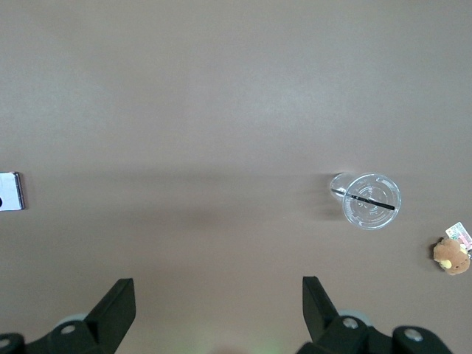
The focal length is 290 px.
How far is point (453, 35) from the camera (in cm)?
56.2
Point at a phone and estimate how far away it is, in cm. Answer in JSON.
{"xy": [11, 190], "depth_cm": 62.4}
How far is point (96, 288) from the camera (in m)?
0.67
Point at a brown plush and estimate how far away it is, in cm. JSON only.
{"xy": [450, 255], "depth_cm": 60.5}
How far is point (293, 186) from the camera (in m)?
0.62
